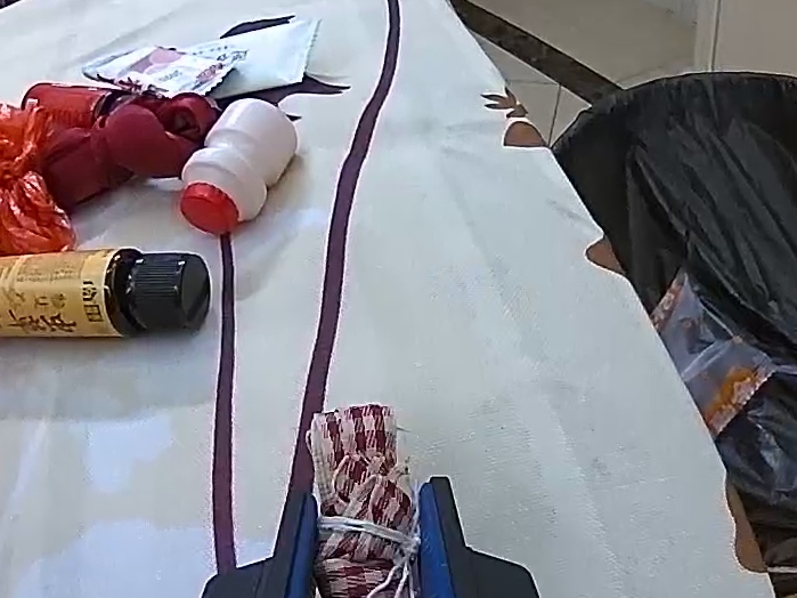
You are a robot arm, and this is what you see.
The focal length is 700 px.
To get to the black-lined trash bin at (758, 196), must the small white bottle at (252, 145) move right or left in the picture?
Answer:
right
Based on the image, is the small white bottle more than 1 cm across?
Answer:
yes
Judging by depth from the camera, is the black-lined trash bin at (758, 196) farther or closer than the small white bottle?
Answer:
farther
